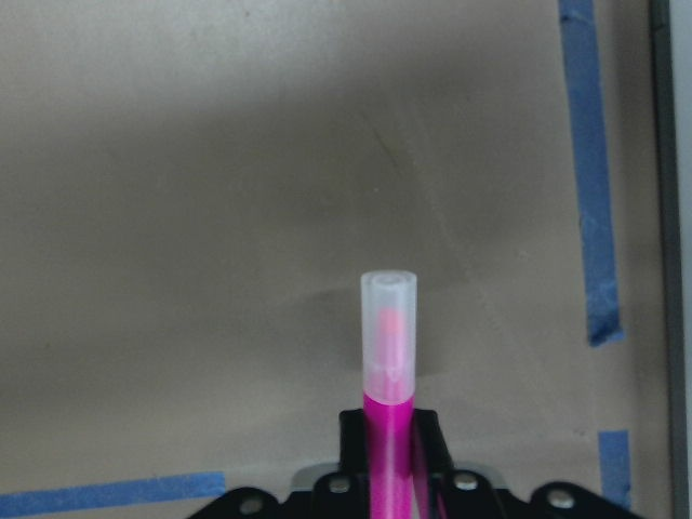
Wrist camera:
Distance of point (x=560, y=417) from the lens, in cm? 17.5 cm
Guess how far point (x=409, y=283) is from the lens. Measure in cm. 14.6 cm
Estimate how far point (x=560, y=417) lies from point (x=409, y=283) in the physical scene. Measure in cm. 7.9 cm
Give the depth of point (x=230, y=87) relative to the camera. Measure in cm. 16.1 cm
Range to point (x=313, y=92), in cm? 15.9 cm
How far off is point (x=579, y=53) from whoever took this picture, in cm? 15.2 cm
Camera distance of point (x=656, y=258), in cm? 16.1 cm
